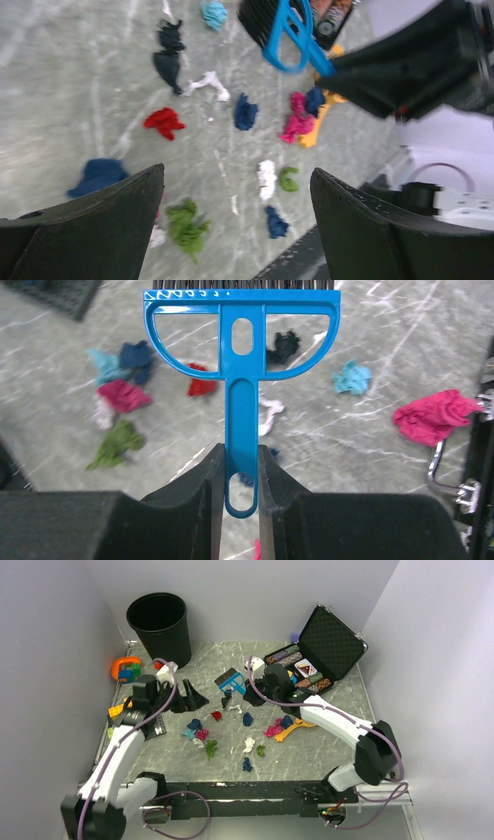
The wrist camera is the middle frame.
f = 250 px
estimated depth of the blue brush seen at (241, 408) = 0.138 meters.
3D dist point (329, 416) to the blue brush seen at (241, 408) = 0.197 meters.
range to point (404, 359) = 0.306 meters.
